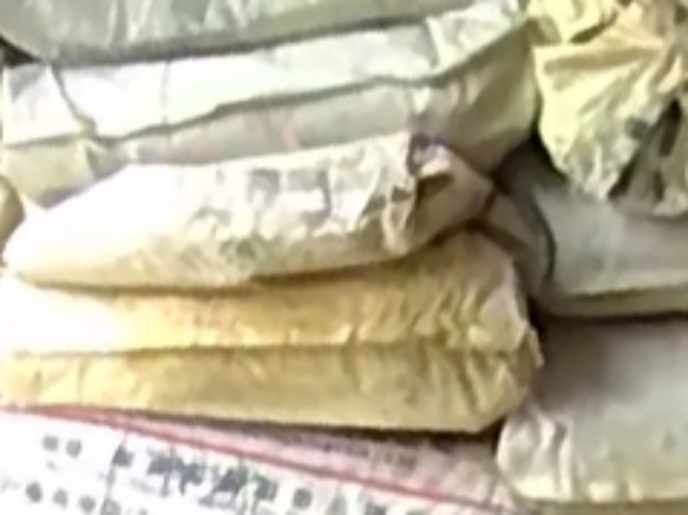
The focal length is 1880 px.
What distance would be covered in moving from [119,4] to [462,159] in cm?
26.1

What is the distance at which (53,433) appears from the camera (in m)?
1.319

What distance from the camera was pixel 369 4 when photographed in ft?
4.242

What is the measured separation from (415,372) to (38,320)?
0.265m

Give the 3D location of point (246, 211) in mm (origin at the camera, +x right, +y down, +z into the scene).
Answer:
(-65, -30, 1239)

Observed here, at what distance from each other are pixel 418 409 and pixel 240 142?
0.217 metres

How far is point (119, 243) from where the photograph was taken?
50.12 inches

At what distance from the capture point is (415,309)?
124.7 cm

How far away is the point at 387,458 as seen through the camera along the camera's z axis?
1.318 m

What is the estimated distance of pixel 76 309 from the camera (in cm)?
129.4

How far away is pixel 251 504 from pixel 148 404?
0.345ft

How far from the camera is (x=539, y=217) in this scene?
128.9 centimetres

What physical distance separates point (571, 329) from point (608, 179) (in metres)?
0.122

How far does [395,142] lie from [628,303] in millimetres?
205

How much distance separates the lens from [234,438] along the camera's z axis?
131.3cm

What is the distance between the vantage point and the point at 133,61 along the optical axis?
4.282ft

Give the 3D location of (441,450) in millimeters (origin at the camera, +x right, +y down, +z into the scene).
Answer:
(67, 132, 1308)

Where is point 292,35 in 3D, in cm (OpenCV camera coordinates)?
(-3.6, -15.3, 129.6)
